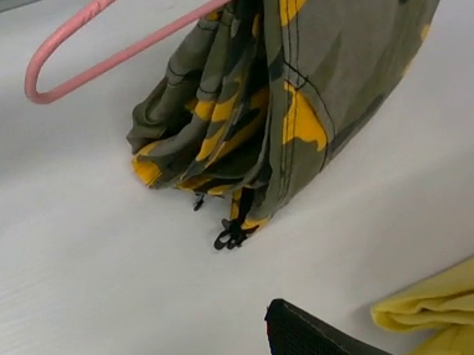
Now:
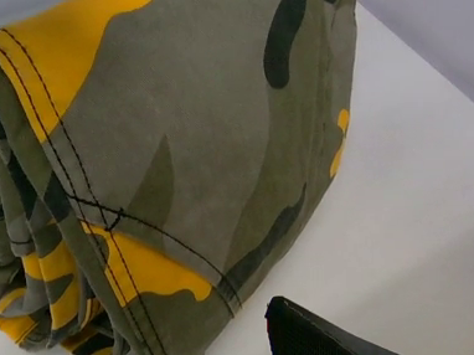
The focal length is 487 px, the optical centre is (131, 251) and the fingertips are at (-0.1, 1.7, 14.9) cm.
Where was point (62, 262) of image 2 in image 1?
[228, 109]
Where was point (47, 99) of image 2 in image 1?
out of view
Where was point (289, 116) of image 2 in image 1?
[401, 25]
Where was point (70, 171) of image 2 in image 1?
[292, 47]
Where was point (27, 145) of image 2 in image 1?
[274, 26]
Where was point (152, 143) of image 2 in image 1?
[333, 34]
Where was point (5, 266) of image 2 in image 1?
[157, 124]
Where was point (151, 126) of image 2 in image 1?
[336, 23]
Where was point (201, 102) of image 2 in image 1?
[363, 9]
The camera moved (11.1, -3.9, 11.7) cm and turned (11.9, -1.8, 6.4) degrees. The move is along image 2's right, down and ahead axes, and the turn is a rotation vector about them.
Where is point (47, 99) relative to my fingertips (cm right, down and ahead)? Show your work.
Match in image 1: out of view, so can't triangulate
Depth ~ 16.1 cm
Right of the camera = (x - centre x) * depth / focal length = (47 - 131) * 16.1 / 487 = -2.8 cm
Down from the camera = (y - centre y) * depth / focal length = (99 - 251) * 16.1 / 487 = -5.0 cm
From the fingertips = (right, down, depth) - fingertips = (-2.8, -5.0, 16.1) - (-0.1, 1.7, 14.9) = (-2.7, -6.7, 1.2) cm
Between the fingers? no
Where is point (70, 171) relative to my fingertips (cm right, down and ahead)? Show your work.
Match in image 1: (292, 47)
Lens distortion: small
Corrected for the turn = (292, 47) rotated by (-11.9, 1.8, -6.4) degrees = (281, 140)
Disparity in x = 281 - 70 = 211 px
Pixels from centre = 281 - 131 = 150 px
Depth = (focal length * move right - pixels from centre * move ahead) / disparity = (487 * 11.1 - 150 * 11.7) / 211 = (5405.7 - 1755) / 211 = 3650.7 / 211 = 17.3 cm
Right of the camera = (x - centre x) * depth / focal length = (70 - 131) * 17.3 / 487 = -2.2 cm
Down from the camera = (y - centre y) * depth / focal length = (171 - 251) * 17.3 / 487 = -2.8 cm
From the fingertips = (right, down, depth) - fingertips = (-2.2, -2.8, 17.3) - (-0.1, 1.7, 14.9) = (-2.1, -4.5, 2.4) cm
Between the fingers? no
